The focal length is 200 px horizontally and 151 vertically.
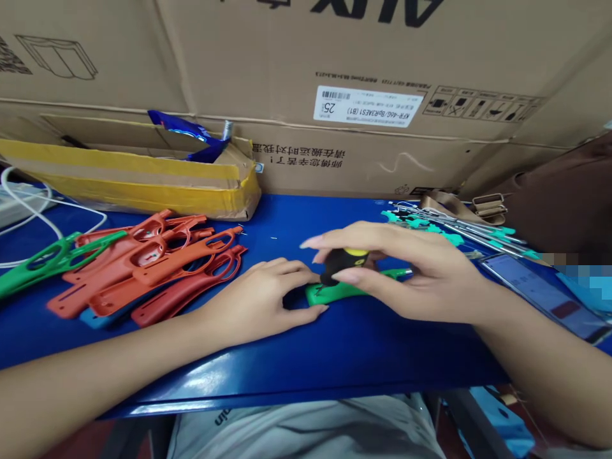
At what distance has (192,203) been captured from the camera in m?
0.303

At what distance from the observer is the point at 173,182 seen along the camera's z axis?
0.863ft

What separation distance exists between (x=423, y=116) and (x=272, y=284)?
1.199 feet

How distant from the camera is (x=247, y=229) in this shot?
0.347 metres

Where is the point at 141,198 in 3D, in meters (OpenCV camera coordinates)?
(-0.234, -0.059, 0.294)

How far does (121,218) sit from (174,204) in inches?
4.84

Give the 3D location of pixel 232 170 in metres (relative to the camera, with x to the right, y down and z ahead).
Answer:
(-0.088, -0.093, 0.247)

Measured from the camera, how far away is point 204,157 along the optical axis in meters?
0.251

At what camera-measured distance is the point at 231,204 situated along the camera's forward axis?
30.1 cm

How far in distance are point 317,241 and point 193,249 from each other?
0.222 metres

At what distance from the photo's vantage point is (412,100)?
278 mm

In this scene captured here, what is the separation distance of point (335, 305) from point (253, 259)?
0.141 m

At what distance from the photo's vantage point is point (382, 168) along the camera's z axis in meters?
0.385

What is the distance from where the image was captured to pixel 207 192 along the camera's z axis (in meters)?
0.277

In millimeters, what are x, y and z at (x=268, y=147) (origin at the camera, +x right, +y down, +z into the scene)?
(-61, -178, 337)

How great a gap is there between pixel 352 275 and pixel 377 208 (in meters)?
0.348

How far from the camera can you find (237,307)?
18.5 centimetres

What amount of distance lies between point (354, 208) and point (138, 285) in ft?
1.269
